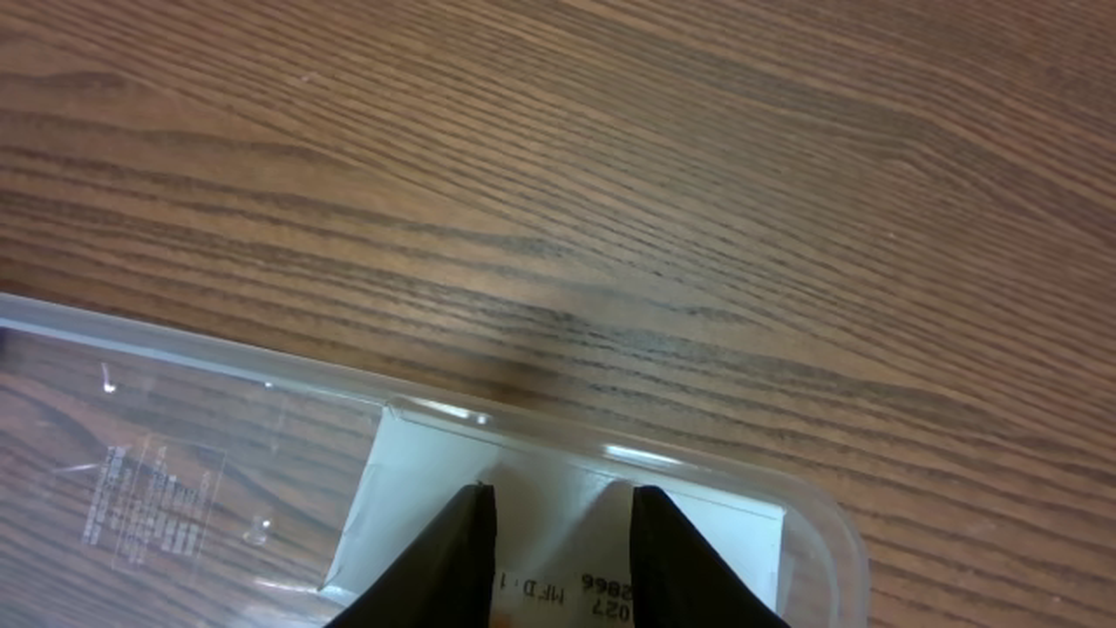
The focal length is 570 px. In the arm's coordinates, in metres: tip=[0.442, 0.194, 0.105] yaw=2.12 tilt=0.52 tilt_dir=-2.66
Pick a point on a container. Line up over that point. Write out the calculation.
Container: at (231, 471)
Spot straight below the gripper: (540, 432)
Gap right in the picture ~ -0.114 m
Gap up in the picture ~ -0.016 m
Picture right, in the arm's axes = (cos(yaw), sin(yaw)) = (cos(2.12), sin(2.12)) = (-0.522, 0.853)
Picture up, in the arm's axes = (-sin(yaw), cos(yaw)) = (-0.853, -0.522)
Move = gap right * picture right + gap up * picture up = -0.114 * (-0.522, 0.853) + (-0.016) * (-0.853, -0.522) = (0.073, -0.089) m
Target = tip + move = (0.442, 0.194) + (0.073, -0.089) = (0.515, 0.105) m
Length of the move = sqrt(0.073**2 + (-0.089)**2) = 0.115 m
Lined up before the move (within 0.02 m)? 0.115 >= 0.02, so no
